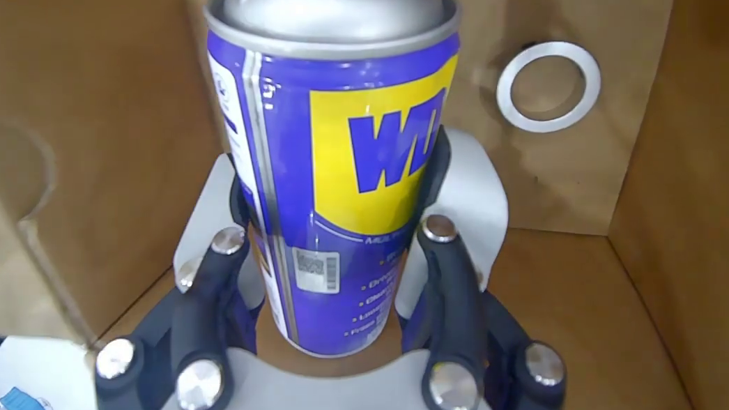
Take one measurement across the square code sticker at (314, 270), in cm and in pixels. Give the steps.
True size ≈ 1.4 cm
Opposite edges: (295, 270), (339, 270)
Size in the image = 339 - 295 = 44 px
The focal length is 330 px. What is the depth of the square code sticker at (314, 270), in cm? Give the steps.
Depth = focal length · true size / size in the image = 330 · 1.4 / 44 = 10.5 cm
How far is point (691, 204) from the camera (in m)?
0.136
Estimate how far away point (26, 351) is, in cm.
242.8
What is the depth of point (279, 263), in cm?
10.8
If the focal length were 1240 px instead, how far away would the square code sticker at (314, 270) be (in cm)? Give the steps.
Depth = focal length · true size / size in the image = 1240 · 1.4 / 44 = 39.5 cm
